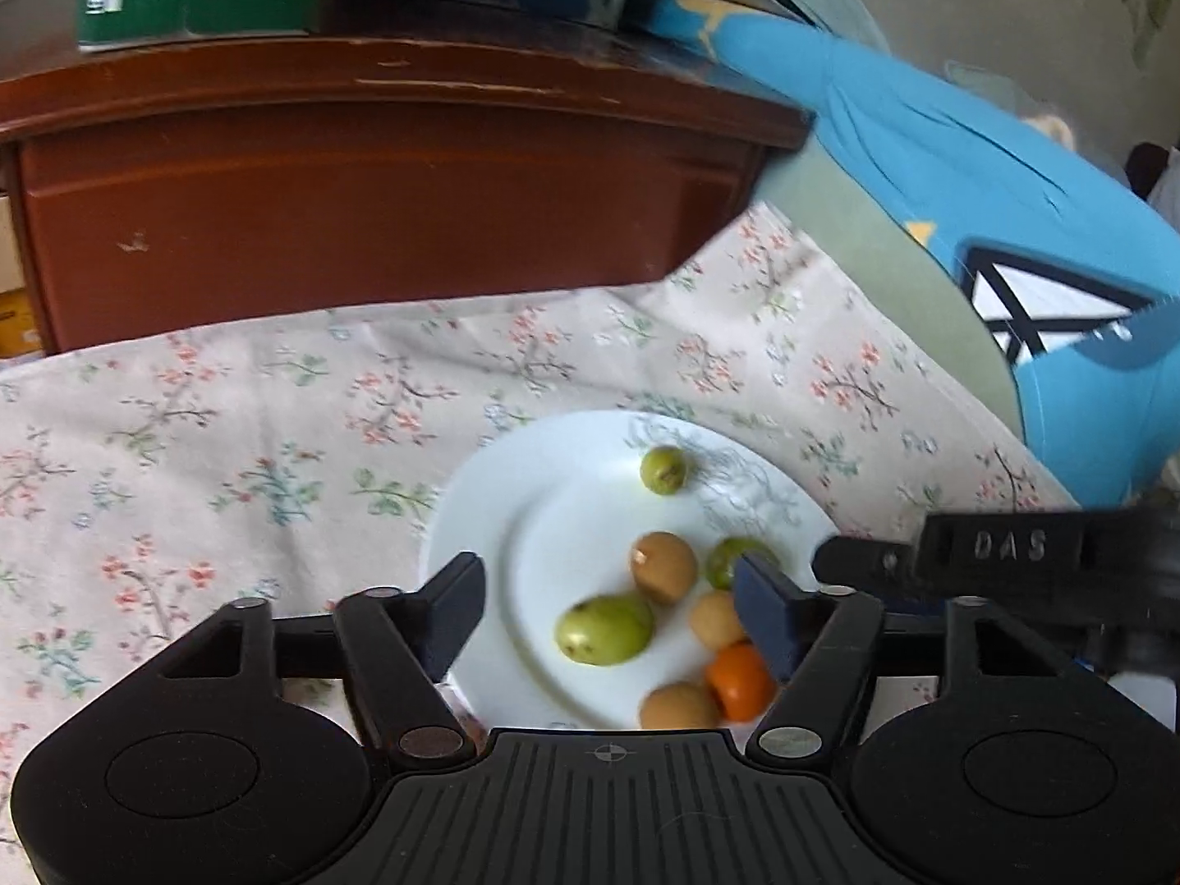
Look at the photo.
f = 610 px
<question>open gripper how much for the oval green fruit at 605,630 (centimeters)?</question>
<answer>3.7 centimeters</answer>
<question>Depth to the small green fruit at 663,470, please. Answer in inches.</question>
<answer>11.4 inches</answer>
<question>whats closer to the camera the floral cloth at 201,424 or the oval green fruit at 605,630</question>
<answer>The oval green fruit</answer>
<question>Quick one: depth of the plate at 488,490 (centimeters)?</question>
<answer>26.1 centimeters</answer>
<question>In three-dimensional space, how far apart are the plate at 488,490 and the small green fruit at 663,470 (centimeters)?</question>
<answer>8.3 centimeters</answer>
